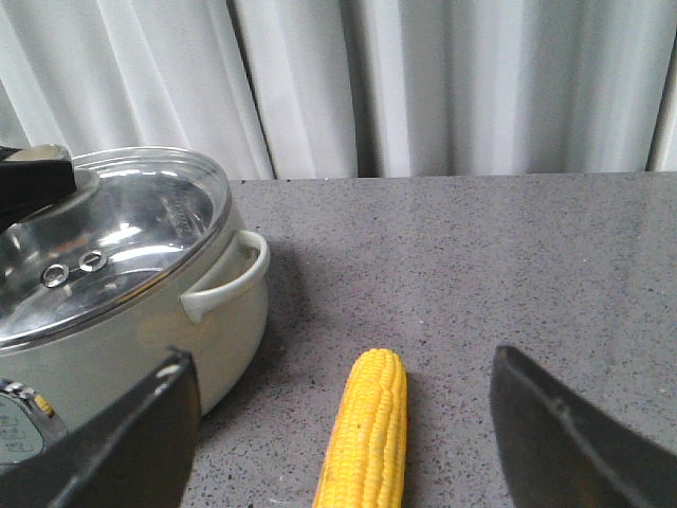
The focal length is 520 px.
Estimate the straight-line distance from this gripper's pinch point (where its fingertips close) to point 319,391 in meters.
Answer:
0.293

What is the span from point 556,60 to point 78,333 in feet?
1.746

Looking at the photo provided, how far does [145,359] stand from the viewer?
0.314 metres

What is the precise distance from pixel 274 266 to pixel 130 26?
0.339 metres

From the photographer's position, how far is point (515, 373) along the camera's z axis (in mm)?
99

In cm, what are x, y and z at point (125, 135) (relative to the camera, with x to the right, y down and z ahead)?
(-30.8, -15.1, 73.8)

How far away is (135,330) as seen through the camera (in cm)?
30.3

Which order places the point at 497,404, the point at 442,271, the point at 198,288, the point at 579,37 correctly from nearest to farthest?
1. the point at 497,404
2. the point at 198,288
3. the point at 442,271
4. the point at 579,37

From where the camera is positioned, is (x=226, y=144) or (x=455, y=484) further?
(x=226, y=144)

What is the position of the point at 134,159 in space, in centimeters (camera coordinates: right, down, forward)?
(-18.5, -7.4, 46.3)

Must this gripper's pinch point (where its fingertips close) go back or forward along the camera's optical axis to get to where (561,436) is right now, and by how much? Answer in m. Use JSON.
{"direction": "back", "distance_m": 0.035}

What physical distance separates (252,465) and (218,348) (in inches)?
3.26

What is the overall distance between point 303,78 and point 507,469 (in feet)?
1.822

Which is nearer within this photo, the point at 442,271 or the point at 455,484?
the point at 455,484

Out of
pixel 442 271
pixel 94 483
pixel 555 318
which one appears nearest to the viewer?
pixel 94 483

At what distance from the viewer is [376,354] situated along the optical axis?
368mm

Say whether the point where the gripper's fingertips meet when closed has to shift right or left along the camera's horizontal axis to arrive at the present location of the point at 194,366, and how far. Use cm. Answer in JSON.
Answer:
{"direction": "left", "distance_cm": 3.3}

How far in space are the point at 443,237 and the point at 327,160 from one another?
203mm

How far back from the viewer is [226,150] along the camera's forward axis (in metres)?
0.684

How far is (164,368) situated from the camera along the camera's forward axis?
105mm

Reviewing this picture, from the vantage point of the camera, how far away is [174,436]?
0.330 feet

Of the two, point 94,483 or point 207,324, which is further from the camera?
point 207,324

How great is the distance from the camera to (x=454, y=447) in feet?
1.136

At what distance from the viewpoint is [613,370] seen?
0.377 m

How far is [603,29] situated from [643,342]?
334 millimetres

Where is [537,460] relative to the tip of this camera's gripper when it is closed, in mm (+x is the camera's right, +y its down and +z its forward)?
(33, 6, -26)

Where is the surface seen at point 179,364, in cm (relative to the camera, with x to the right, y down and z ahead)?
(-3.4, 2.5, 10.7)
